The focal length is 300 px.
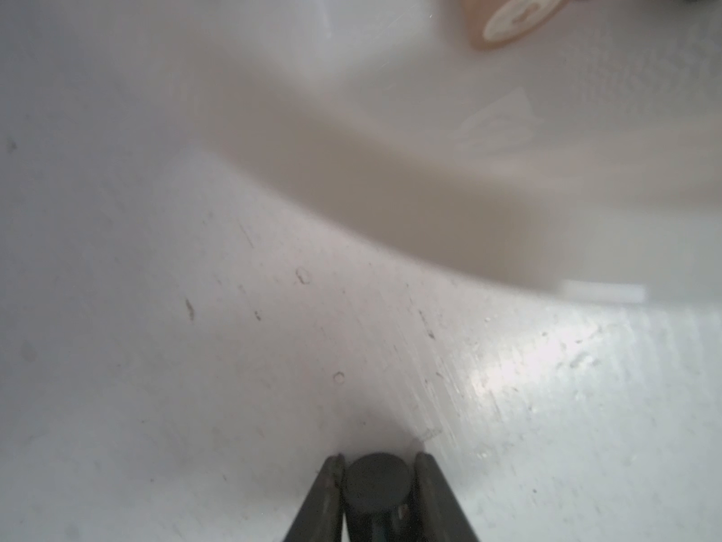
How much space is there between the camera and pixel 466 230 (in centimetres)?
7.8

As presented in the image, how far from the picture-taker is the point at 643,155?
0.238 ft

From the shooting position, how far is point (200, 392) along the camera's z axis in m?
0.091

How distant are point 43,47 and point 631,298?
16.1cm

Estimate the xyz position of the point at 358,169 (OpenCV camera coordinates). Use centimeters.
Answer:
(0.0, -2.4, 7.9)

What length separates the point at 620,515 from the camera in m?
0.088

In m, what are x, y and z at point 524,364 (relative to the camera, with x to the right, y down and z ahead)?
(0.046, 0.024, 0.083)

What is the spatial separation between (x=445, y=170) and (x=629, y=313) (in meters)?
0.060

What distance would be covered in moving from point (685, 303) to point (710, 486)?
0.057 m

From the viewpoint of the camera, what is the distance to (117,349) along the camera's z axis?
9.1 cm

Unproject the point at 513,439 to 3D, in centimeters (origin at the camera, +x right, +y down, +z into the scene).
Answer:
(4.5, 4.7, 8.7)

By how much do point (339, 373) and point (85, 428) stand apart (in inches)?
3.36

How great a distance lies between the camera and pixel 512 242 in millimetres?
78

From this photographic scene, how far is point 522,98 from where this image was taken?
0.073 metres

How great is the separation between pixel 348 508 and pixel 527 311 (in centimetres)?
6.7

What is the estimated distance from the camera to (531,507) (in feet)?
0.294

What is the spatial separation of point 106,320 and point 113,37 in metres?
0.070

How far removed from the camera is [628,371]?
0.265 ft
